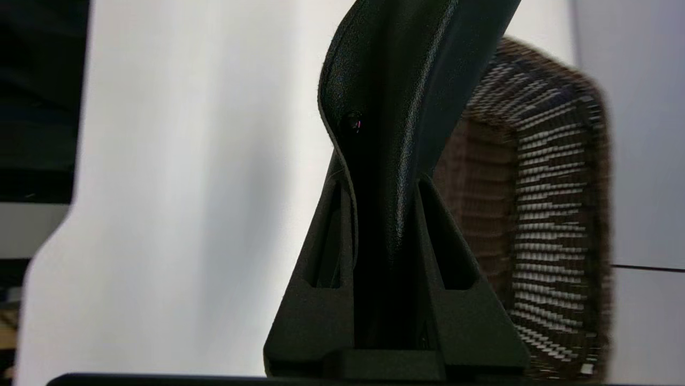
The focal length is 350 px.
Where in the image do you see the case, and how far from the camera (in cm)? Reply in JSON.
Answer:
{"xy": [385, 97], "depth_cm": 9.7}

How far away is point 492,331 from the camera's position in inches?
2.77

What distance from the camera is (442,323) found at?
0.072 m

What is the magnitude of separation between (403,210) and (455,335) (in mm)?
38

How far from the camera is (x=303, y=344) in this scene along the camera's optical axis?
0.069 meters

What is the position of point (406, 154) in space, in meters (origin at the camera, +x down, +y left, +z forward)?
(-0.014, -0.026, 0.095)

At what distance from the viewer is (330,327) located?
0.072m

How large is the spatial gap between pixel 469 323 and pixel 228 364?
1.053 ft

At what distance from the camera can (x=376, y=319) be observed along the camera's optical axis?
10.2cm

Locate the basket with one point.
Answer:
(541, 203)

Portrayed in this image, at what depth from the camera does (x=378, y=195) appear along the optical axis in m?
0.099

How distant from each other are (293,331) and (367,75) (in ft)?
0.237

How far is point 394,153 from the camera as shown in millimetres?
95

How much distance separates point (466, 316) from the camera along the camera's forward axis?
73 mm

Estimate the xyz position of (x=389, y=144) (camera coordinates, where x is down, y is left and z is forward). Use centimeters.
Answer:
(-1.7, -2.2, 9.6)

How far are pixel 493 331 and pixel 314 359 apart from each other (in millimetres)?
38
